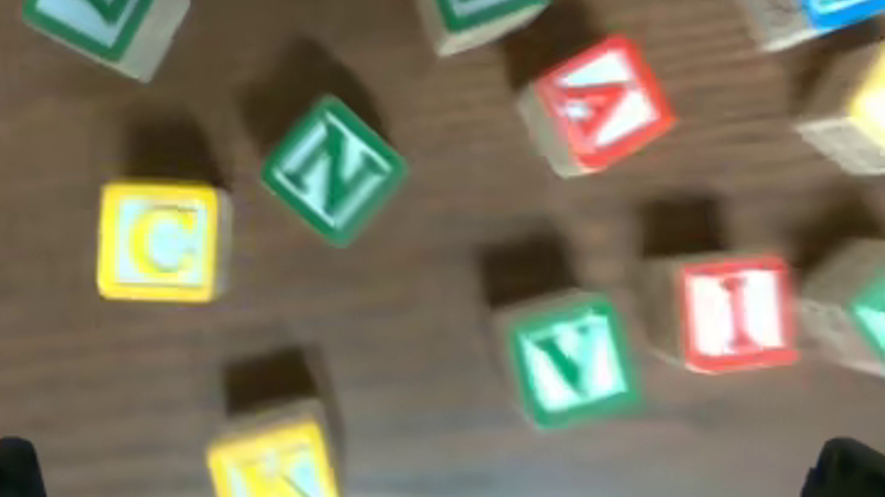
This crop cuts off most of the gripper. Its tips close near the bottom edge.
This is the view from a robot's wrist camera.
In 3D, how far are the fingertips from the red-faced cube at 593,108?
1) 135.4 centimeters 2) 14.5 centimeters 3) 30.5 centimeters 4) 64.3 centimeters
2
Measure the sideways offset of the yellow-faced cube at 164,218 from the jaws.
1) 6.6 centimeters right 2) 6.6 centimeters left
2
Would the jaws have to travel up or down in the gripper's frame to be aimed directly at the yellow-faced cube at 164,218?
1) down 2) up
1
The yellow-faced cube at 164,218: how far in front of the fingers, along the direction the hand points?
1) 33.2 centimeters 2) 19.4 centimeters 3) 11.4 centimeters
3
